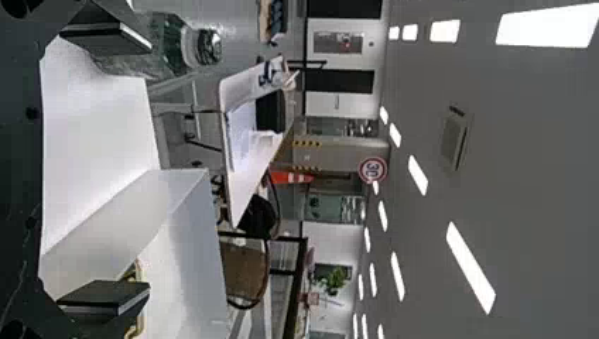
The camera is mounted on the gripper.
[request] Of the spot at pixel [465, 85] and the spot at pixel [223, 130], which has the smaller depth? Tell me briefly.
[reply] It's the spot at pixel [223, 130].
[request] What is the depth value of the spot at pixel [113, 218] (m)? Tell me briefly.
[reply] Estimated at 0.34 meters.
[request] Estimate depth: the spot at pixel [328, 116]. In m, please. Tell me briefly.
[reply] It's 9.63 meters away.
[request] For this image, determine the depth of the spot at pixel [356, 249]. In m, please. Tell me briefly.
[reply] Close to 10.89 meters.
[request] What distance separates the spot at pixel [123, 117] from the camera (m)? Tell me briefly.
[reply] It's about 0.39 meters away.
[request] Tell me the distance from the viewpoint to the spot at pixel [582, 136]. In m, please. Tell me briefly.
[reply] The spot at pixel [582, 136] sits about 2.13 meters away.
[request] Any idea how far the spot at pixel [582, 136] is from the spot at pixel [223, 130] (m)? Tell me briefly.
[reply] They're about 2.49 meters apart.
